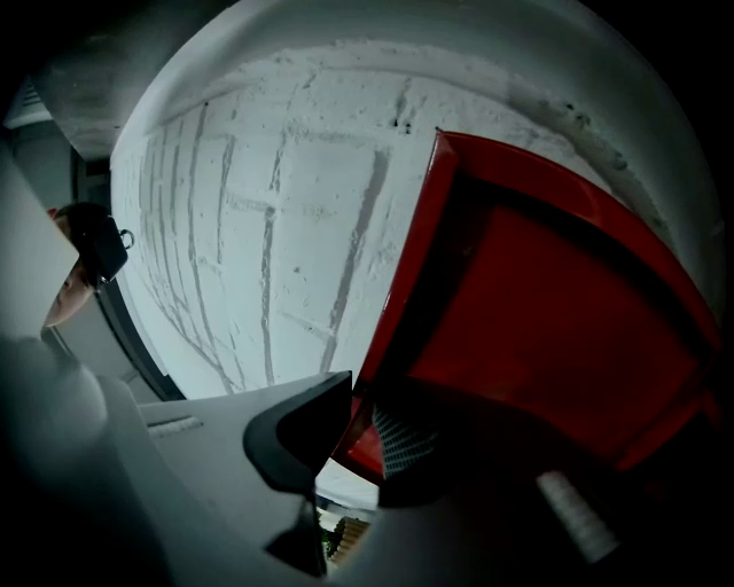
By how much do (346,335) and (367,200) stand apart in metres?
0.100

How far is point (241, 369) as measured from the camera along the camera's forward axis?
0.235 metres

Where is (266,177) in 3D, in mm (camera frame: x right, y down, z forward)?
(-76, -87, 106)

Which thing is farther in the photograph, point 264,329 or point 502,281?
point 264,329

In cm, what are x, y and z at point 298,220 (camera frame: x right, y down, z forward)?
(-4.8, -5.0, 11.2)

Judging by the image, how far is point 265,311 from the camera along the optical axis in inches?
6.23

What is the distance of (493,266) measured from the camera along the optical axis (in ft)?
0.315

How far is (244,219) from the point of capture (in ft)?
0.409

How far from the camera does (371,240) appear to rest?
0.342 ft

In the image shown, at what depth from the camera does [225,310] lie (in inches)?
7.40

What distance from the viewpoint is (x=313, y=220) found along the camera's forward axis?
11.0 cm

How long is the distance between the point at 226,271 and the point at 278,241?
0.094 metres

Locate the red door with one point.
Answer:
(540, 311)

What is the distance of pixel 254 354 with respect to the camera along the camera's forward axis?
7.86 inches

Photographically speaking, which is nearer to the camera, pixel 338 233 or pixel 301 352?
pixel 338 233

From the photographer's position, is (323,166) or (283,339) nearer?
(323,166)

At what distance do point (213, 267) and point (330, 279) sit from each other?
0.538 feet

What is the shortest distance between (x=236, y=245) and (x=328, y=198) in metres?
0.106
